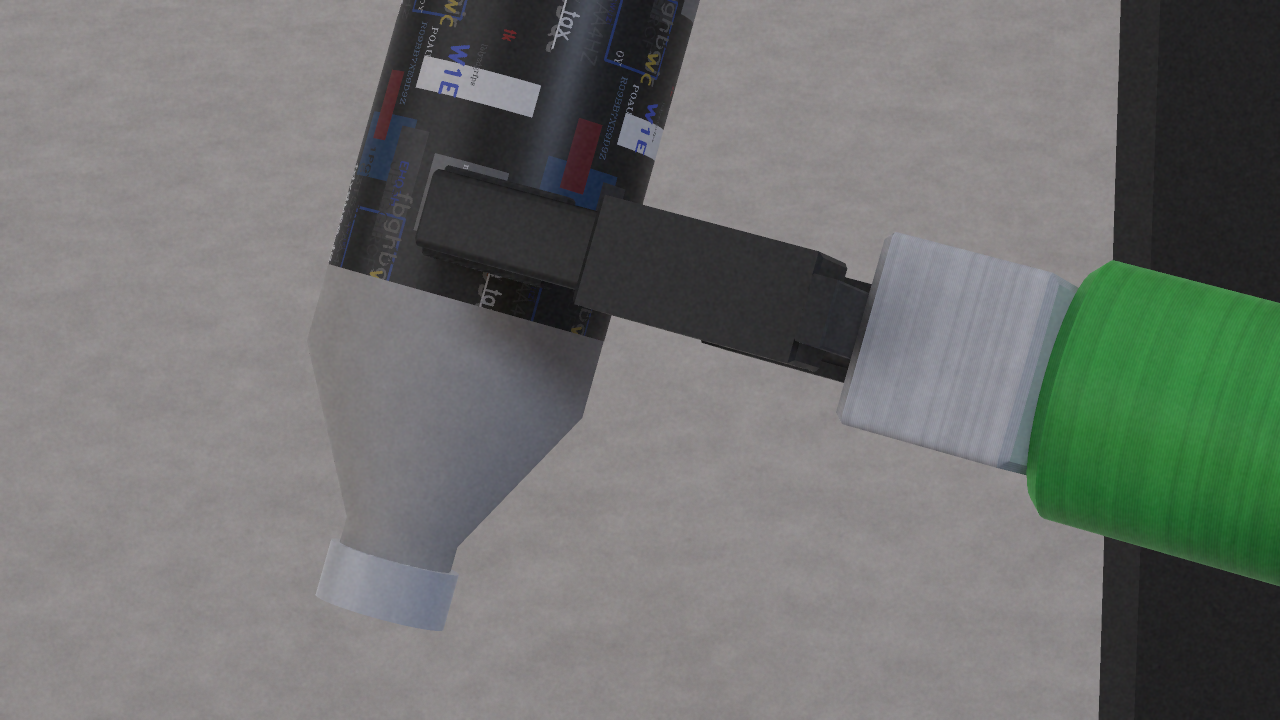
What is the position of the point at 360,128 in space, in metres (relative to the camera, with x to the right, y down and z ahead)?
(-0.351, -0.290, 3.958)

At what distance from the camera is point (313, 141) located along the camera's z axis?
12.864ft

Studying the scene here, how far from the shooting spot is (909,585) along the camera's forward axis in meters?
2.818

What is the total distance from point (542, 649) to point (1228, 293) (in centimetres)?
210.9

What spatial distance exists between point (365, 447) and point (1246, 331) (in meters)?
0.193

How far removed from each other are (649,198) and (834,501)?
818 mm

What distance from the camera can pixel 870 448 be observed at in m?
3.075

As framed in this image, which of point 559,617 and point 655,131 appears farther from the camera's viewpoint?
point 559,617

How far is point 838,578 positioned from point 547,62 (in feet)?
7.145

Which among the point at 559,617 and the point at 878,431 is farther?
the point at 559,617

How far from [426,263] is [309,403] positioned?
2.548 m

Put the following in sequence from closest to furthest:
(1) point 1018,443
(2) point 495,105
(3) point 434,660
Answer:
(1) point 1018,443
(2) point 495,105
(3) point 434,660

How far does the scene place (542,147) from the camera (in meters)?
0.682

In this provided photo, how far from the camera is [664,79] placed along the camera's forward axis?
0.700 meters

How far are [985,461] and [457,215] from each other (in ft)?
0.406

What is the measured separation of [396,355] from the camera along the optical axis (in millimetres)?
683

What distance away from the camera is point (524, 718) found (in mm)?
2629

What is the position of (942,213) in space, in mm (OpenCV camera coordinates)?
(348, -169, 3632)

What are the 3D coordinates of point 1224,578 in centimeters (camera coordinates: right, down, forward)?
(29.7, 11.1, 160.4)

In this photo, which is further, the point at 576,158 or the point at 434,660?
the point at 434,660

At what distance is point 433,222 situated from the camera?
0.669 m

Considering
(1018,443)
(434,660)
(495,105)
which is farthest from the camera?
(434,660)

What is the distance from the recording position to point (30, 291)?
3508 millimetres
